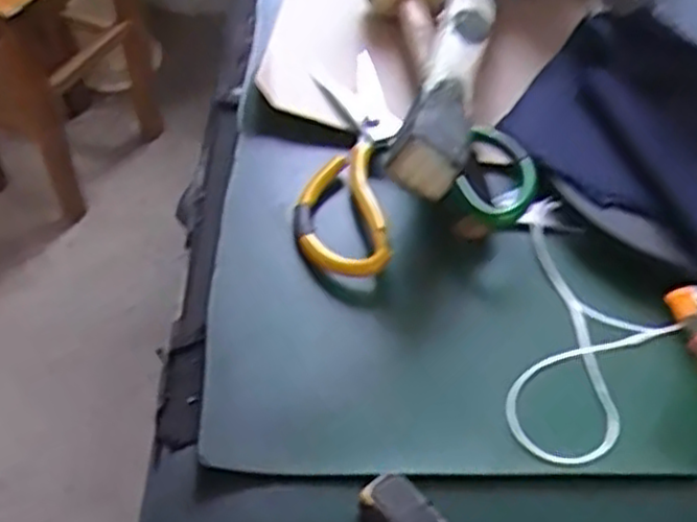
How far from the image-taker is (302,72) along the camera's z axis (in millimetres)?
548

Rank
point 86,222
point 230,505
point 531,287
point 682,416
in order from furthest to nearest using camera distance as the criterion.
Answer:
point 86,222, point 531,287, point 682,416, point 230,505

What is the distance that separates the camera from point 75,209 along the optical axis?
4.714 feet

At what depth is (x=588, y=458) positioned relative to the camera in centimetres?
37.5

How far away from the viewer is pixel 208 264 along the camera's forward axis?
43.0cm

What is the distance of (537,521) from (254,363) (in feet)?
0.506

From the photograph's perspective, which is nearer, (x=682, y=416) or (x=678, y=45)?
(x=682, y=416)

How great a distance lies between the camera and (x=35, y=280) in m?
1.353

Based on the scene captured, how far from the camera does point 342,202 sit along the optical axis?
49.0 cm

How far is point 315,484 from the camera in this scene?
14.10 inches

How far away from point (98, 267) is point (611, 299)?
3.669 feet

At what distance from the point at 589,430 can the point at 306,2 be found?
0.398 metres

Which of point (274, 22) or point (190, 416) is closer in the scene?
point (190, 416)

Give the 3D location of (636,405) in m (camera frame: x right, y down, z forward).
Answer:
(0.147, 0.074, 0.395)

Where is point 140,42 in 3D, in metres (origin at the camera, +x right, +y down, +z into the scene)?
(-0.385, -0.406, 1.470)

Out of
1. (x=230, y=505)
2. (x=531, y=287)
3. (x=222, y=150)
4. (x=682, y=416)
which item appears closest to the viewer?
(x=230, y=505)

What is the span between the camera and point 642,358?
415 millimetres

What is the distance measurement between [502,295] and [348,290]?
0.089m

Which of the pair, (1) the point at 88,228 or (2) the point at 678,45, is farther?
(1) the point at 88,228

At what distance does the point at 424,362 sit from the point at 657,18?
320 mm

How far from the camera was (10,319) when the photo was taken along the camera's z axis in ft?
4.553

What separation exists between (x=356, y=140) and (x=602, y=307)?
0.184 m

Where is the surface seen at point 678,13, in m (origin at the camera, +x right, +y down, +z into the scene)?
(0.233, -0.175, 0.544)
